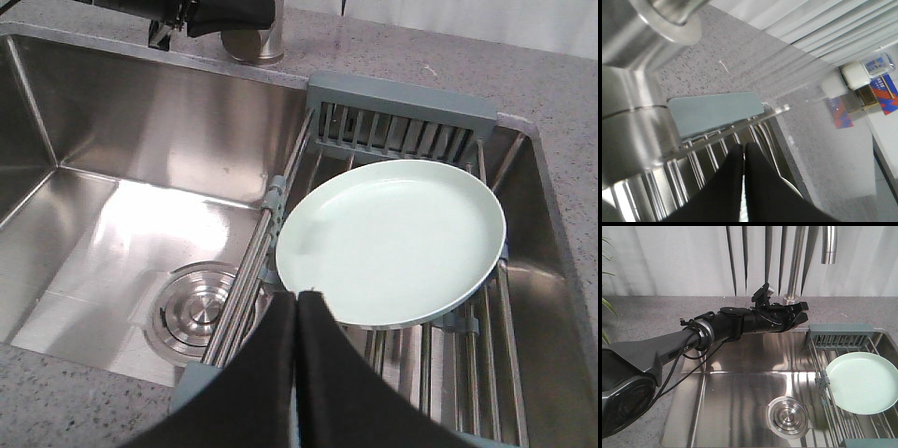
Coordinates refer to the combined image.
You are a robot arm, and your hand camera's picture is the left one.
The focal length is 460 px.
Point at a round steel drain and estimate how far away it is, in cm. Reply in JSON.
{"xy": [201, 313], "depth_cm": 51.5}
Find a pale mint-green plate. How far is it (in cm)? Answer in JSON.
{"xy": [392, 241], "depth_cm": 39.5}
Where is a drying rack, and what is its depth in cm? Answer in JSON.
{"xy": [402, 116], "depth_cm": 48.6}
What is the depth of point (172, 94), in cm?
53.7
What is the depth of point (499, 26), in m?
0.597
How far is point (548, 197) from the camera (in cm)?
38.9
